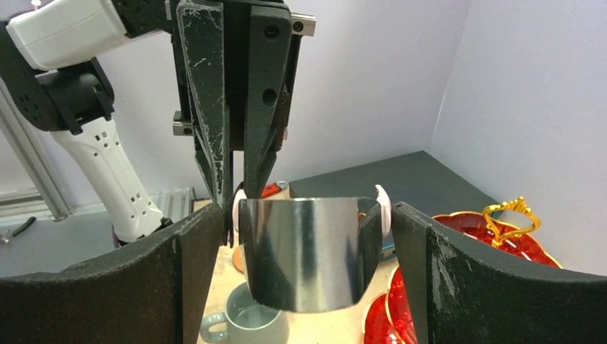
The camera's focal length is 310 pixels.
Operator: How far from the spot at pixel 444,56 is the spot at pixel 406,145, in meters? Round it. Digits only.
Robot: 0.27
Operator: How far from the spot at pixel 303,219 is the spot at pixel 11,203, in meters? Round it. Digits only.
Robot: 1.00
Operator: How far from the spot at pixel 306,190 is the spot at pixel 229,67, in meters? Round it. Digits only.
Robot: 0.62
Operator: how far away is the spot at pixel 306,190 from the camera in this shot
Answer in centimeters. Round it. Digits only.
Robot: 78
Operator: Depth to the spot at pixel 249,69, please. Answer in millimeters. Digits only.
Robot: 161
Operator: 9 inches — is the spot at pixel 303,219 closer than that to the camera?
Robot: yes
